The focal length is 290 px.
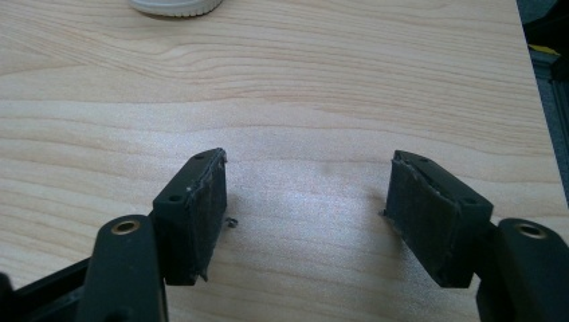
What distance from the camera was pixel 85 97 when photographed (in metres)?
0.131

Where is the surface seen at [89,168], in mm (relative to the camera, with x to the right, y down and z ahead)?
(-77, 3, 114)

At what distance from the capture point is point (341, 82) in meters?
0.137

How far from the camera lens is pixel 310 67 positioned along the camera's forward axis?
0.142 m

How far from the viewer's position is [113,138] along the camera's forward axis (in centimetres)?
12.1

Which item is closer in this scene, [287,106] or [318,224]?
[318,224]

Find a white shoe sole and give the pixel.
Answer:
(175, 8)

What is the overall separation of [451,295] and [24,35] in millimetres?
226

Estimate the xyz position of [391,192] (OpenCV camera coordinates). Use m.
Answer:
(0.034, 0.010, 0.094)

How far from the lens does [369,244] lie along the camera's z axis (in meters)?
0.101

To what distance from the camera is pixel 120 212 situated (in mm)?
105

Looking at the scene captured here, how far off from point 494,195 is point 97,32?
201 mm

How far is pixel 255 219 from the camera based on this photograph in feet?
0.344

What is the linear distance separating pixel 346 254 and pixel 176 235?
6.0 cm

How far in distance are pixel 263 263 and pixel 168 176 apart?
0.050 meters

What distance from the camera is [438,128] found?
125 mm

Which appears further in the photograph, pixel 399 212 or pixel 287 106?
pixel 287 106

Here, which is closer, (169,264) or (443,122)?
(169,264)
